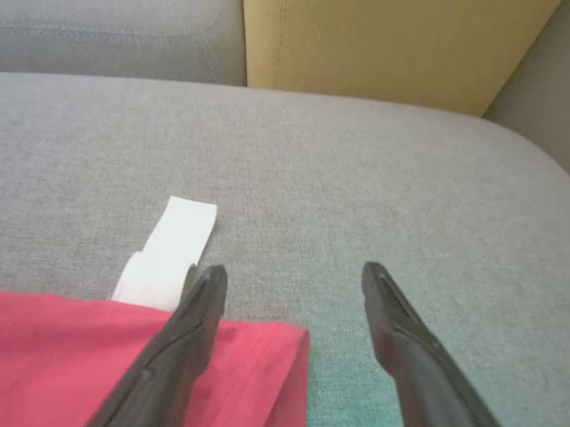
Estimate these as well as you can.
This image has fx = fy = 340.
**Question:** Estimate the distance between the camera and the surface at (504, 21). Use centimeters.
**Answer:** 34.2

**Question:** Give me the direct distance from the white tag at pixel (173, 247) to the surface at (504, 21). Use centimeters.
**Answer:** 38.7

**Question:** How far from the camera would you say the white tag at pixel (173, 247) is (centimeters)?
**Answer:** 15.3

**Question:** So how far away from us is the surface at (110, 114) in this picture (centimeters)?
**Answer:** 22.1

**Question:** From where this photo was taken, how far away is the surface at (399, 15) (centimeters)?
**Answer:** 32.8

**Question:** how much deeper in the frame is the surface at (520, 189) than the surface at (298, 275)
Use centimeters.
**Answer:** 8.7

